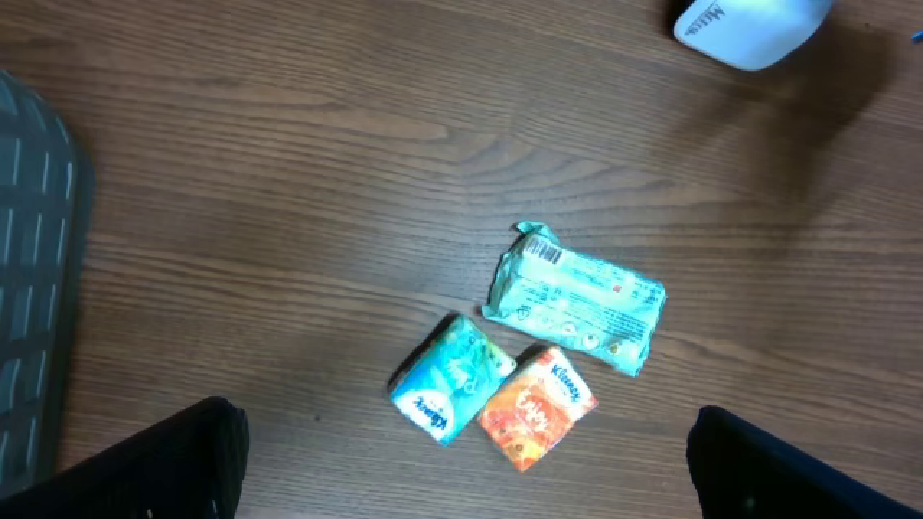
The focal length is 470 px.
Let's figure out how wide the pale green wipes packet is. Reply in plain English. The width of the pale green wipes packet is 6.5 cm.
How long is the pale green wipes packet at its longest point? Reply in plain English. Physically, the pale green wipes packet is about 11.8 cm in length.
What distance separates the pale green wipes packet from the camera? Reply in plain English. Seen from the camera, the pale green wipes packet lies at a depth of 32.9 cm.
